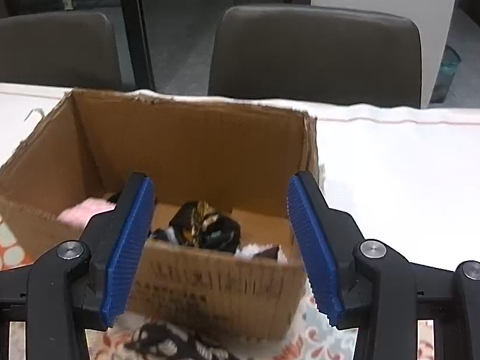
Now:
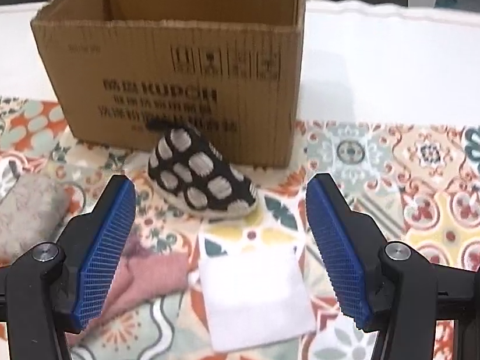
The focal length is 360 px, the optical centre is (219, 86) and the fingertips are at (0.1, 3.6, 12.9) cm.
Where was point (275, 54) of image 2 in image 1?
[276, 282]
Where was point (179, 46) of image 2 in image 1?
[161, 263]
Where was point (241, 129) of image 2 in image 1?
[234, 319]
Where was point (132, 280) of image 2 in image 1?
out of view
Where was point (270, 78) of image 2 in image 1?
[268, 296]
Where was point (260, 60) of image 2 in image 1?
[257, 284]
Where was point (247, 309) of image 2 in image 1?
out of view
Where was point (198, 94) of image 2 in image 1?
[185, 295]
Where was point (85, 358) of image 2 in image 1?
out of view
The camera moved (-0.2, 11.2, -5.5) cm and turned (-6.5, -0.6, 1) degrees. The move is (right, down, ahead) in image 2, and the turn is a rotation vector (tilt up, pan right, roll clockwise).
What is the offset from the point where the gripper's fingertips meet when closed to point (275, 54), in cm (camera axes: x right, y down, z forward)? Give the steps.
Same point in image 1: (276, 282)
Lens distortion: too large to triangulate
Depth ≈ 24.7 cm
Right of the camera = (x - centre x) × depth / focal length = (275 - 219) × 24.7 / 360 = 3.8 cm
Down from the camera = (y - centre y) × depth / focal length = (54 - 86) × 24.7 / 360 = -2.2 cm
Offset = (right, down, depth) - fingertips = (3.8, -2.2, 24.7) - (0.1, 3.6, 12.9) = (3.7, -5.8, 11.8) cm
If I closed now, would that point be between the fingertips? no
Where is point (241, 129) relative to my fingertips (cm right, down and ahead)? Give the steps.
Same point in image 1: (234, 319)
Lens distortion: too large to triangulate
Depth ≈ 30.1 cm
Right of the camera = (x - centre x) × depth / focal length = (241 - 219) × 30.1 / 360 = 1.8 cm
Down from the camera = (y - centre y) × depth / focal length = (129 - 86) × 30.1 / 360 = 3.6 cm
Offset = (right, down, depth) - fingertips = (1.8, 3.6, 30.1) - (0.1, 3.6, 12.9) = (1.7, 0.0, 17.2) cm
If I closed now, would that point be between the fingertips? no
